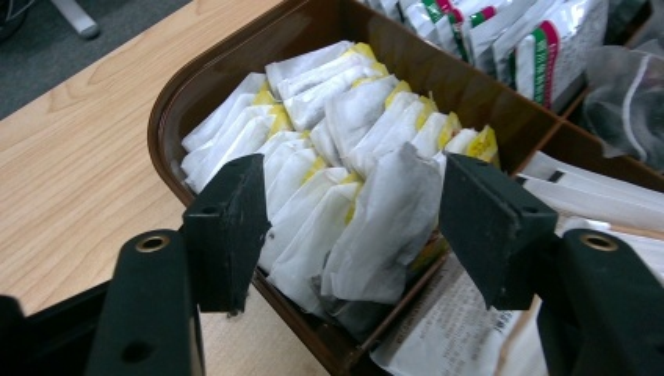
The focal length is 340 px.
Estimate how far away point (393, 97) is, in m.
0.168
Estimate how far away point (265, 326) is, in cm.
15.4
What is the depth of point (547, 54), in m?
0.140
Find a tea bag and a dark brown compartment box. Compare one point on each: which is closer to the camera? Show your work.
Tea bag: at (379, 245), depth ~ 11.7 cm
Dark brown compartment box: at (303, 25), depth ~ 17.3 cm
Depths: 11.7 < 17.3
Answer: tea bag
